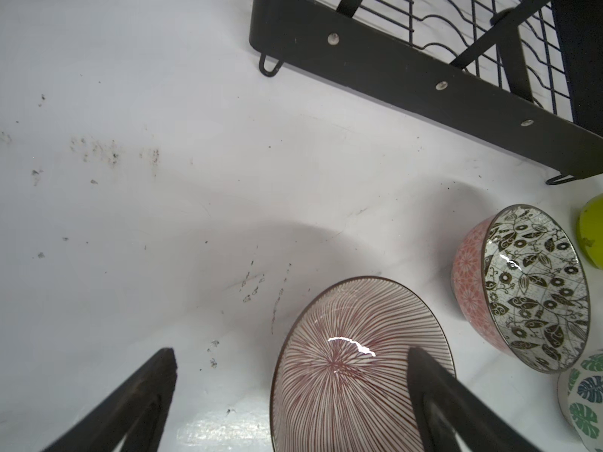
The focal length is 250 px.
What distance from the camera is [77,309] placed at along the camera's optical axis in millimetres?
146

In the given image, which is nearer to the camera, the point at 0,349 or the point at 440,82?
the point at 0,349

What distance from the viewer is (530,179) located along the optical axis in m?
0.32

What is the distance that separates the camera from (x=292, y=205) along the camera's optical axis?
0.670ft

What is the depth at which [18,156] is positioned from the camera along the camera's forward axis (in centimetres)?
14.8

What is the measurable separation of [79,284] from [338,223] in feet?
0.60

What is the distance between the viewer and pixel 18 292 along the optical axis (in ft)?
0.45

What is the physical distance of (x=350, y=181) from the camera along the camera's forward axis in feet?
0.74

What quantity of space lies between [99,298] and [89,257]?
2.5cm

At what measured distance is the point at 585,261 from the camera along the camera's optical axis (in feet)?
1.06

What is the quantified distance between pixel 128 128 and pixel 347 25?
16.3 centimetres

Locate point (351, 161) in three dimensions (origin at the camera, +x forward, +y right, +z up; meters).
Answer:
(0.231, 0.045, 0.055)

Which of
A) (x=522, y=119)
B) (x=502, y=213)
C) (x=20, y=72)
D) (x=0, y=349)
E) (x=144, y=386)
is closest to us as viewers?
(x=144, y=386)

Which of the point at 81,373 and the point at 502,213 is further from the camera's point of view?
the point at 502,213

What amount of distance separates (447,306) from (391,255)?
71 millimetres

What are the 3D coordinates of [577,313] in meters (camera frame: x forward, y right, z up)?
(0.219, 0.226, -0.067)

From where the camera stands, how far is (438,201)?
0.26 metres

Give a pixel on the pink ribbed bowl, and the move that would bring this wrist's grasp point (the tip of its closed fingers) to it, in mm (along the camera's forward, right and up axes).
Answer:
(345, 383), offset (93, 36, -58)
